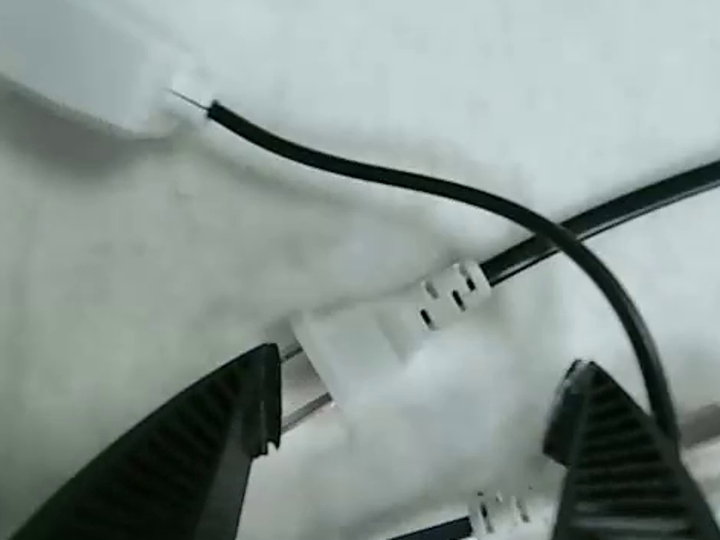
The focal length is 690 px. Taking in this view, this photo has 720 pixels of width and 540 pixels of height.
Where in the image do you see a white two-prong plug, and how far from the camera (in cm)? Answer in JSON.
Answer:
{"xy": [366, 342], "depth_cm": 14.5}

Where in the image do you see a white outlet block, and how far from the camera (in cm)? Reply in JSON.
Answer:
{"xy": [31, 31], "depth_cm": 13.2}

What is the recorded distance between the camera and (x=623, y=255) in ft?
0.465

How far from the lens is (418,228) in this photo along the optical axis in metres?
0.144

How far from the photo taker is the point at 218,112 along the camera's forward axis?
14.1 centimetres

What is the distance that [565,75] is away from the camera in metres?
0.138

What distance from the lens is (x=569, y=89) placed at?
0.454ft

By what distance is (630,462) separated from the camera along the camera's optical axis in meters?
0.102

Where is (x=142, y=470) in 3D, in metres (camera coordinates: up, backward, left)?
(-0.028, -0.096, 0.031)

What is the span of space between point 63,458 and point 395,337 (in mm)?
85

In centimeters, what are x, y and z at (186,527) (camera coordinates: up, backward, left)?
(-3.3, -8.7, 2.2)

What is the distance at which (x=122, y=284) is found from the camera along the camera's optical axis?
5.98 inches

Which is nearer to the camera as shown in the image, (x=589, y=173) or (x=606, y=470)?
(x=606, y=470)

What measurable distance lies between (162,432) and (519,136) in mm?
88

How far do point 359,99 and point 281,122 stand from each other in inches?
0.66

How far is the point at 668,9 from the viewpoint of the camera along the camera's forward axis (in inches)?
5.32

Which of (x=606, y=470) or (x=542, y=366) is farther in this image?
(x=542, y=366)
